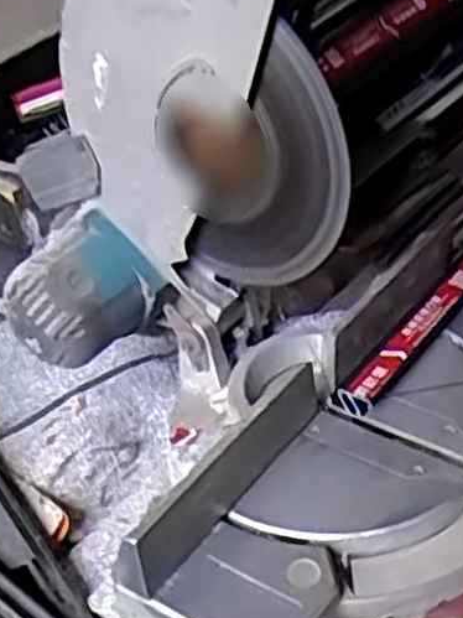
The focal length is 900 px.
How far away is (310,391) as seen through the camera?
0.75 metres

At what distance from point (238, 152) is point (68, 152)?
7.44 inches

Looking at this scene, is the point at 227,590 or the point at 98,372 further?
the point at 98,372

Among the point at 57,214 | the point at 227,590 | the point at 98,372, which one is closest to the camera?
the point at 227,590

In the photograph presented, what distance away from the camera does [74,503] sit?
0.83 metres

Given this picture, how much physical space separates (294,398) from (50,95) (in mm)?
647

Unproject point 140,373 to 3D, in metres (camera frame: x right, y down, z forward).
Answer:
(-0.093, 0.067, 0.935)

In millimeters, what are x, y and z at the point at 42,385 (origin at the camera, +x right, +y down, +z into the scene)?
(-198, 82, 969)

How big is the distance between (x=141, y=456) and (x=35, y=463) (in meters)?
0.10

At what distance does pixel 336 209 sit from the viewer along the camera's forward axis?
657 millimetres

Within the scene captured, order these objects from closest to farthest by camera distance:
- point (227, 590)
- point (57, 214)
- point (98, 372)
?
1. point (227, 590)
2. point (57, 214)
3. point (98, 372)

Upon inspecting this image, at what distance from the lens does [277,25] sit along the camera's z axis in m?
0.61

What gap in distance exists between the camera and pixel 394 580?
655 mm

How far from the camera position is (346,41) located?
4.061 ft

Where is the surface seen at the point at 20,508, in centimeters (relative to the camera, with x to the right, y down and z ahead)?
(-18.6, 17.6, 79.9)

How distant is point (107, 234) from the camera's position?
794 mm

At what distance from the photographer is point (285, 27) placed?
0.62m

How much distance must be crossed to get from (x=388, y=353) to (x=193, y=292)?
0.18m

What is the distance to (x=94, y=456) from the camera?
85.5 centimetres

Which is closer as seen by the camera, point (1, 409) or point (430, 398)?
point (430, 398)

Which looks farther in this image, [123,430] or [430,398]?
[123,430]

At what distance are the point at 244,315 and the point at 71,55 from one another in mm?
251

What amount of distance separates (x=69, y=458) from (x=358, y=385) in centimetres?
28.1
